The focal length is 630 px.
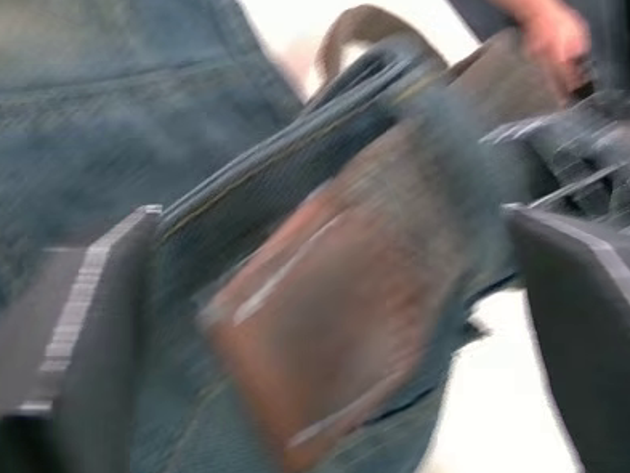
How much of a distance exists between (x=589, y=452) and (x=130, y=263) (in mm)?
60

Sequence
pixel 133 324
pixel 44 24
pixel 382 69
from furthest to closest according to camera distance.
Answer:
pixel 44 24
pixel 382 69
pixel 133 324

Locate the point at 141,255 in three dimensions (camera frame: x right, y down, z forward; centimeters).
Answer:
(-2.4, 0.3, 8.5)

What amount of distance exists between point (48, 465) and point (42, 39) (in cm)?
15.9

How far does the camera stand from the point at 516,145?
0.142 meters

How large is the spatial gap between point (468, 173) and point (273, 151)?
3.8cm

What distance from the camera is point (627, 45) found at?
18.8 centimetres

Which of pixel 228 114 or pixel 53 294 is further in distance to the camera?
pixel 228 114

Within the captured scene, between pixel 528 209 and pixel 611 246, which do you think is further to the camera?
pixel 528 209

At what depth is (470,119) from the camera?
117 millimetres

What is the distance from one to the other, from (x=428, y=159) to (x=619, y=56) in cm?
11.3

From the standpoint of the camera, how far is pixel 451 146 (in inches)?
4.53

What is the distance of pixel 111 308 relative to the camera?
7.2 centimetres

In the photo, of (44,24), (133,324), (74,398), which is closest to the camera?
(74,398)

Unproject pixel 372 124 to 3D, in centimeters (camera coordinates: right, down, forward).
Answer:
(1.1, -2.3, 12.7)

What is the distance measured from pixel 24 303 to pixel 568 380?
0.067 metres

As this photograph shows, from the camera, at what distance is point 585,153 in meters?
0.149

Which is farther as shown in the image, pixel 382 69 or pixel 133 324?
pixel 382 69

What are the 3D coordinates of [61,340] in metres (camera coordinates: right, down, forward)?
(-0.025, 0.010, 0.062)

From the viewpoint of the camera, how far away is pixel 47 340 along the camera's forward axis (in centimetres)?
6.2

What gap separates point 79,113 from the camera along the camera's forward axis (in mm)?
181

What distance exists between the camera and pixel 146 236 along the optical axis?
88 mm

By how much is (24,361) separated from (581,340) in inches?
2.48
